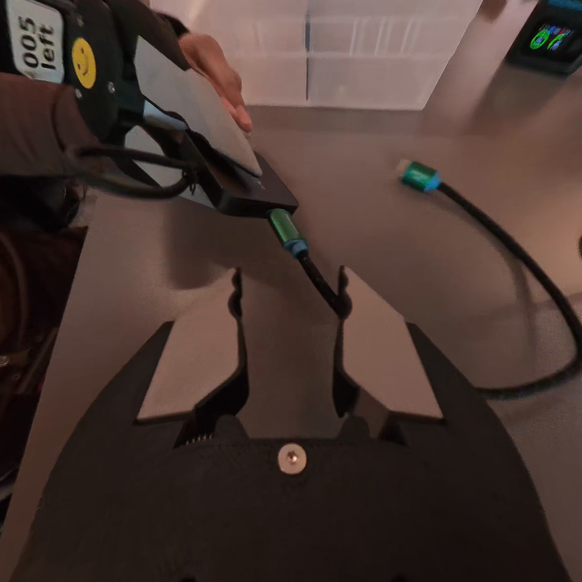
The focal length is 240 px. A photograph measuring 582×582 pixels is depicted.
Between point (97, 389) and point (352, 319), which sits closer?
point (352, 319)

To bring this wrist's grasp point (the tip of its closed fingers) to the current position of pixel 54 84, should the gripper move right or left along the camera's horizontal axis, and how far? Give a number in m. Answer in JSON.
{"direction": "left", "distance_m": 0.250}

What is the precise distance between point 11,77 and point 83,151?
0.31 m

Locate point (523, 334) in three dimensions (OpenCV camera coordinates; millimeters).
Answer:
(179, 34, 188)

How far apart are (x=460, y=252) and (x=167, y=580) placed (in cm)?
25.8

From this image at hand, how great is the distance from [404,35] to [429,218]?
0.16m

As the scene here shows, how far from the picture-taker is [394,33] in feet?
0.72

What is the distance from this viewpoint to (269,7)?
0.694 feet

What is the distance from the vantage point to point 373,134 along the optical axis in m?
0.27

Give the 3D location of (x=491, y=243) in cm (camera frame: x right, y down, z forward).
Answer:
(17.9, -4.2, 21.7)

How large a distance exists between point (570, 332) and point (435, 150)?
203mm

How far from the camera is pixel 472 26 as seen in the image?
1.093 ft

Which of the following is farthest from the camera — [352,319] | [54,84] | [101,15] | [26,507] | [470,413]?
[54,84]

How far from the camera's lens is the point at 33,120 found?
0.858ft

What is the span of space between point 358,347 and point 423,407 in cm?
2.4

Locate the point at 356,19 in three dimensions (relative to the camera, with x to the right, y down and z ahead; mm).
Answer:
(57, -236, 213)

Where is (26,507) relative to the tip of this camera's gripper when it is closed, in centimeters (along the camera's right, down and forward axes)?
(-17.6, 15.8, 1.0)

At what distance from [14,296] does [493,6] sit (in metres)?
0.73

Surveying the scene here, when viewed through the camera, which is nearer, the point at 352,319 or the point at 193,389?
the point at 193,389

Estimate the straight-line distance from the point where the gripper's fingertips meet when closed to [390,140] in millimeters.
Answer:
219

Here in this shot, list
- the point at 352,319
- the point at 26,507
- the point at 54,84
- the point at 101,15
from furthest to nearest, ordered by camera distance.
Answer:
the point at 54,84 → the point at 26,507 → the point at 101,15 → the point at 352,319

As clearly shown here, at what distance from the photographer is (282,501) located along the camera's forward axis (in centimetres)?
4.4

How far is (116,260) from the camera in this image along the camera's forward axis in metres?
0.23

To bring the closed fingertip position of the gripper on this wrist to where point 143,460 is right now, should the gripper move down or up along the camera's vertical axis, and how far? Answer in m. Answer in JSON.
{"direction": "down", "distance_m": 0.050}

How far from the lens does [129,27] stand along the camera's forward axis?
138mm

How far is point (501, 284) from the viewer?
20.4 centimetres

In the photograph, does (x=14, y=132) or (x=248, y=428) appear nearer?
(x=248, y=428)
